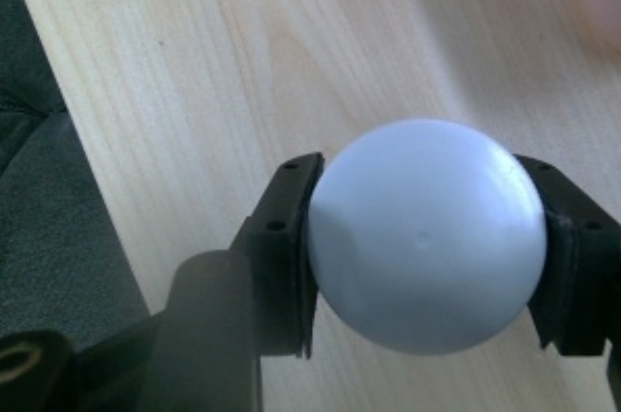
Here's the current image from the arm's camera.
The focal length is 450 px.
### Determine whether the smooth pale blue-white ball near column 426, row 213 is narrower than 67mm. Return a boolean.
True

